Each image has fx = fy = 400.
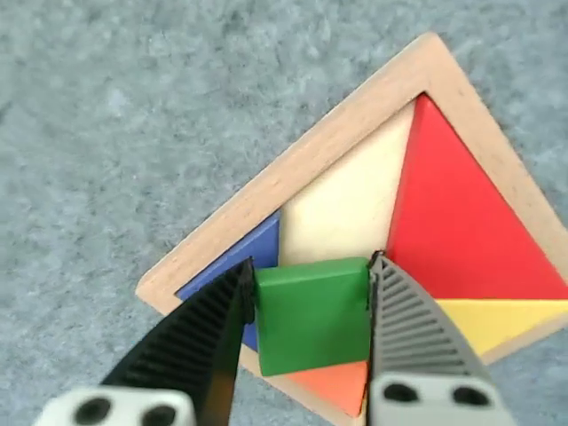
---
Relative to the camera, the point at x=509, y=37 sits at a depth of 10.7cm.
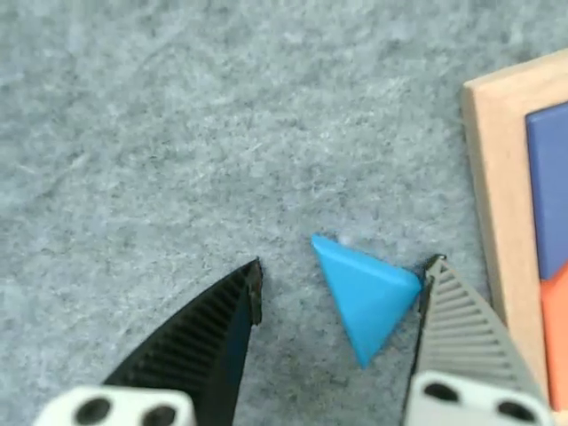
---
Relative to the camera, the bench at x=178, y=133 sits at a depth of 10.5cm.
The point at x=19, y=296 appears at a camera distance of 12.7cm.
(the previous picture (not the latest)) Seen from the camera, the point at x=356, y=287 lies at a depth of 12.5cm.
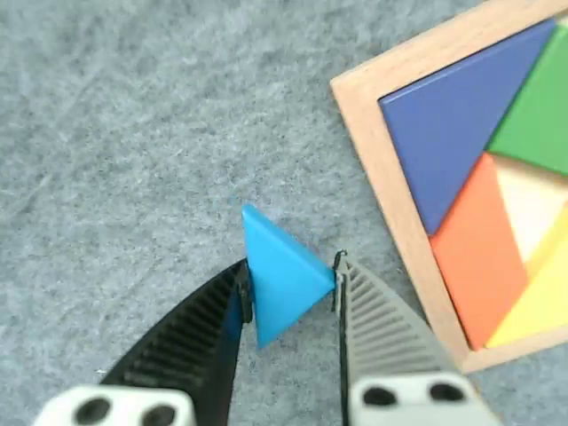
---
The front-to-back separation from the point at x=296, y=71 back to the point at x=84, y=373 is 5.3cm.
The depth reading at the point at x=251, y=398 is 17.5cm.
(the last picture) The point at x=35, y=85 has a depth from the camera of 12.4cm.
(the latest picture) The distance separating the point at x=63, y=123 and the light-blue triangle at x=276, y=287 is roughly 8.6cm.
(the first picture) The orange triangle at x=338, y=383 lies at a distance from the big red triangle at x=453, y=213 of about 8.6cm.
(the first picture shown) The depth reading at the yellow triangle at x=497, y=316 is 14.5cm.
